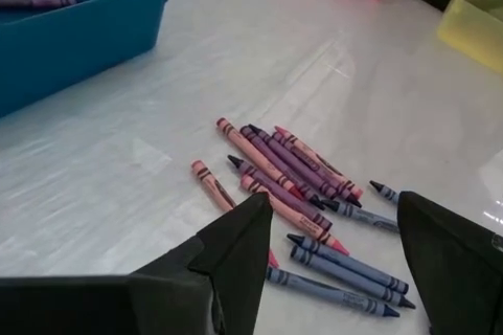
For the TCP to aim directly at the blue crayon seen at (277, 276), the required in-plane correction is 26 millimeters left and 86 millimeters down.
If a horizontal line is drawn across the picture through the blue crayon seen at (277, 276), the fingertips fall above it.
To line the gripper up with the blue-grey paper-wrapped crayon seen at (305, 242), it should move 9 millimeters left and 76 millimeters down.
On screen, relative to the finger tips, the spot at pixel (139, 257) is lower.
